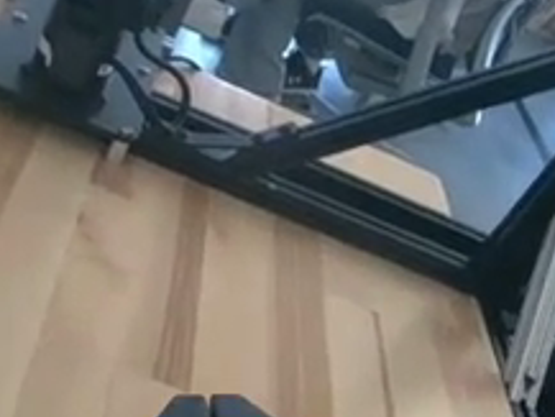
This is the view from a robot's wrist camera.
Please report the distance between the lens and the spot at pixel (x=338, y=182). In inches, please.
26.5 inches

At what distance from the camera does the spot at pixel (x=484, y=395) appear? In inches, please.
22.8 inches

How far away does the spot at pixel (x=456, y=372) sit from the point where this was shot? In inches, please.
23.0 inches

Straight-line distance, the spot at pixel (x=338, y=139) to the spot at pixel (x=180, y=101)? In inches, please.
5.6 inches

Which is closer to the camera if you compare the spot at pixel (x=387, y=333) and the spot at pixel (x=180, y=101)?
The spot at pixel (x=387, y=333)

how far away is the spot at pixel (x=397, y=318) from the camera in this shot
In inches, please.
23.8 inches

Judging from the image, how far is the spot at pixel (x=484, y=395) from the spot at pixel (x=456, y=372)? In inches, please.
0.9 inches

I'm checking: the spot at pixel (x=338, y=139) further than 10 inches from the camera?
Yes

